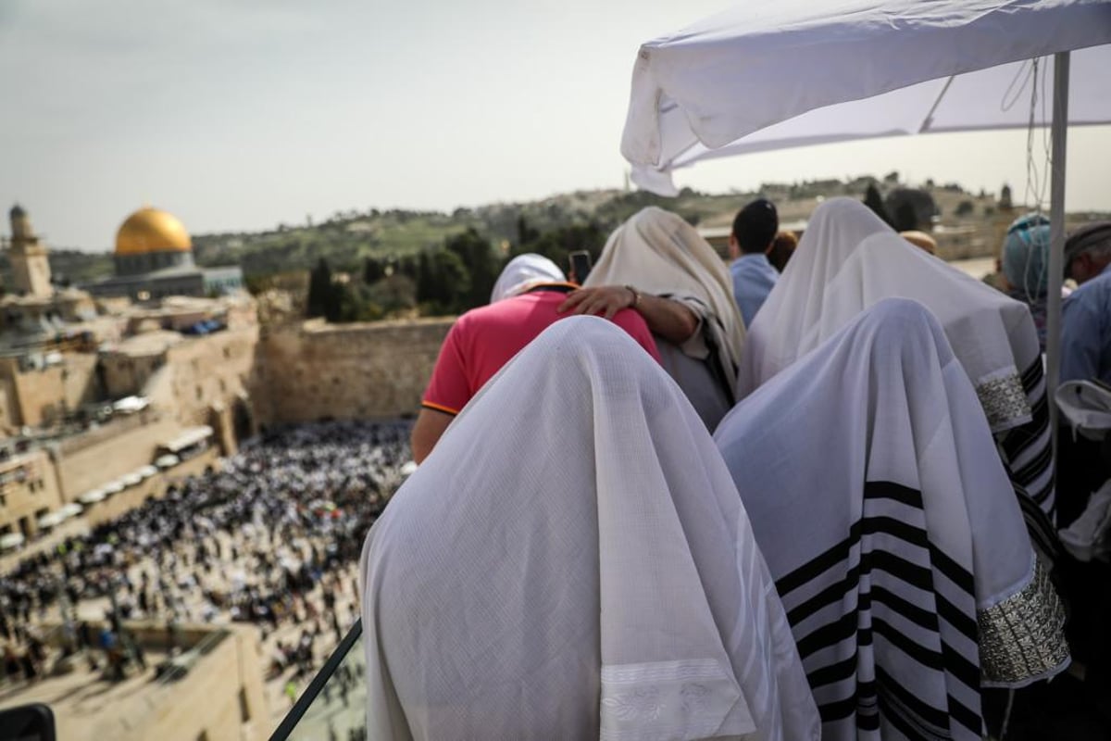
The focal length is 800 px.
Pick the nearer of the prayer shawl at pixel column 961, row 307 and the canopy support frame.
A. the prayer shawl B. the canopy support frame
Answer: A
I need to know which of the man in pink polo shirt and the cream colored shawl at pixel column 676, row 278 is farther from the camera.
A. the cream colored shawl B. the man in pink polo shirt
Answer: A
